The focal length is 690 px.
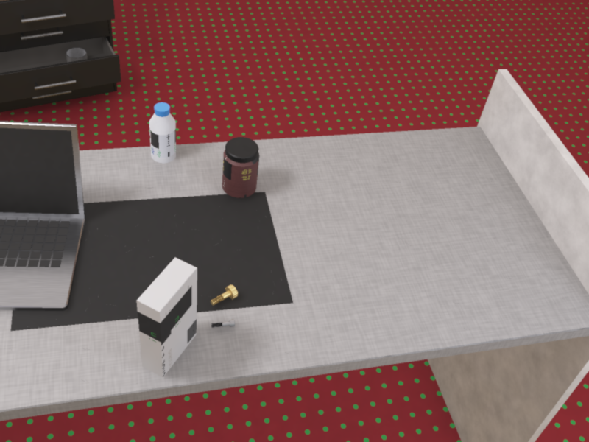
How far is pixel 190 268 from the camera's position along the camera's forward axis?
1.023 metres

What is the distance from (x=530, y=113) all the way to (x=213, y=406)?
1.114 meters

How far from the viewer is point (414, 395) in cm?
197.9

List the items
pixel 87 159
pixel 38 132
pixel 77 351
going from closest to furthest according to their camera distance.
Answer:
pixel 77 351 → pixel 38 132 → pixel 87 159

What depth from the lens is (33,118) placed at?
264.2 centimetres

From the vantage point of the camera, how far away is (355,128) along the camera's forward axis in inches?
111.13

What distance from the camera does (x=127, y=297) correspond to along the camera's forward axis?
1185mm

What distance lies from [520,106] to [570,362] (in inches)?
21.29

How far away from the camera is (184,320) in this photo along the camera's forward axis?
1068 millimetres

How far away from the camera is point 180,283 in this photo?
100.2cm

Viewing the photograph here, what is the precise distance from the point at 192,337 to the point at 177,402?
2.688 ft

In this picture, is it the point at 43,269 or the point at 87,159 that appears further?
the point at 87,159

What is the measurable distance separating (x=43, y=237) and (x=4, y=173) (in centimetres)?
13.1

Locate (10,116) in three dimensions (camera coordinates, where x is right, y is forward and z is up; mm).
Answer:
(-1086, 2639, 401)

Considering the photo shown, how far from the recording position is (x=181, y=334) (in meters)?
1.080

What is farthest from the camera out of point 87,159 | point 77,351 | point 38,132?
point 87,159

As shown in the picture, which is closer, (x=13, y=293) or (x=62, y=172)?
(x=13, y=293)

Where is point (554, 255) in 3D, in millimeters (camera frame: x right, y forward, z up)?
(516, 1370, -69)

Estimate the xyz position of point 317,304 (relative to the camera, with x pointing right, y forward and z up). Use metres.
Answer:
(0.041, 1.220, -0.148)

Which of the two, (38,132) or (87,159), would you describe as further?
(87,159)

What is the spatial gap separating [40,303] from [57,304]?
27 mm

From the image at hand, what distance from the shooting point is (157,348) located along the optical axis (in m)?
1.033

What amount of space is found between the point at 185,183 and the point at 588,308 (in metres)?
0.813
